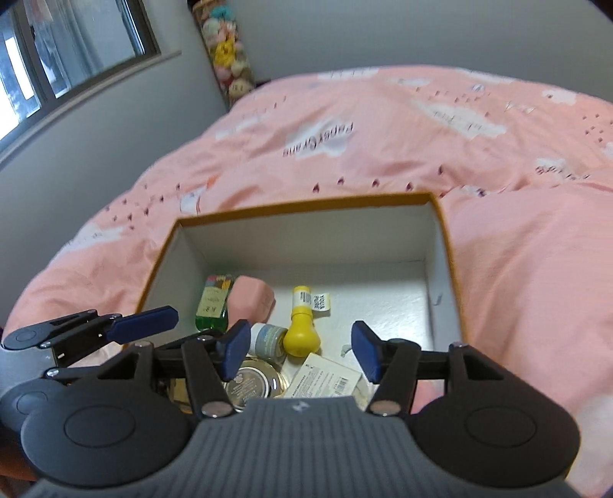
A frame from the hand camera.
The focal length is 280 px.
**For this image, is the round tin @ column 249, row 385 less than 51 centimetres away from the camera? (yes/no)**
Yes.

**Depth-wise, the green bottle @ column 213, row 304 or the yellow bottle @ column 301, row 331: which comes first?**
yellow bottle

**Distance of the flat white packet @ column 326, row 377 from camera < 10 centimetres? (yes/no)**
No.

**Estimate the camera's range to the small white jar @ column 267, row 338. [centimetres] Just the number.**
28.8

**What depth would a depth sensor at the camera report for the surface at column 225, row 199, in centimetres? Just the number.**
47.6

**Depth ordering question: the pink case @ column 251, row 297 in front of the surface at column 286, row 146 relative to the camera? (yes/no)**
Yes.

**Quick one: depth of the surface at column 141, row 351, in centimetres? Just the number.**
7.9

**Answer this for the image: the surface at column 106, row 169 closer to the camera than the surface at column 238, row 260? (yes/no)**
No.

